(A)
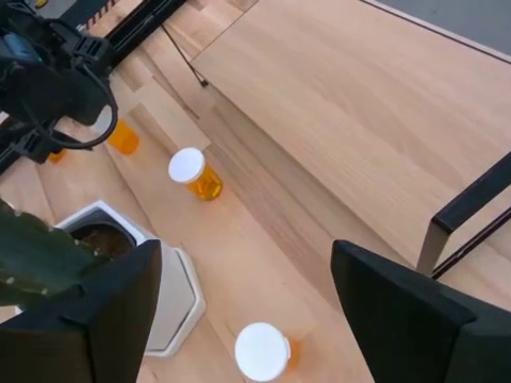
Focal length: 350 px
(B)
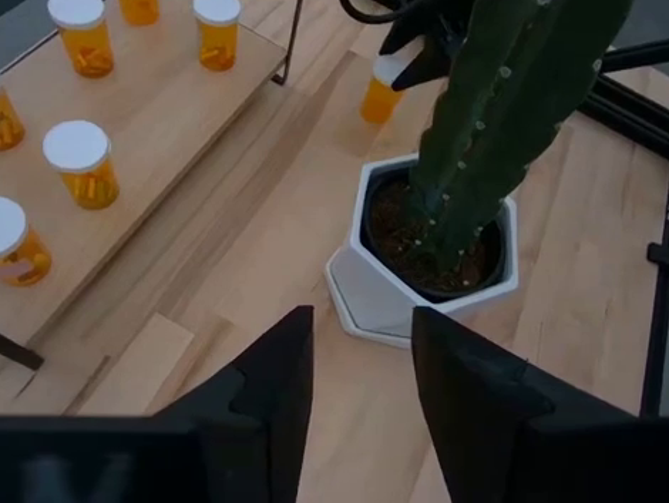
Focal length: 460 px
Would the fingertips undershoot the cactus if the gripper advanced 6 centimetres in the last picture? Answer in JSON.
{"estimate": true}
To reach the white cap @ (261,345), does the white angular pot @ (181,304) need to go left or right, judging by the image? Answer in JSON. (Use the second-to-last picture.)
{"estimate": "right"}
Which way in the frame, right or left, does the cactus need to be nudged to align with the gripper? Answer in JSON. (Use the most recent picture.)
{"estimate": "left"}
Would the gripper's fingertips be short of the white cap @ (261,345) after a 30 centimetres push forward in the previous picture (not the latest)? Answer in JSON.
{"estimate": false}
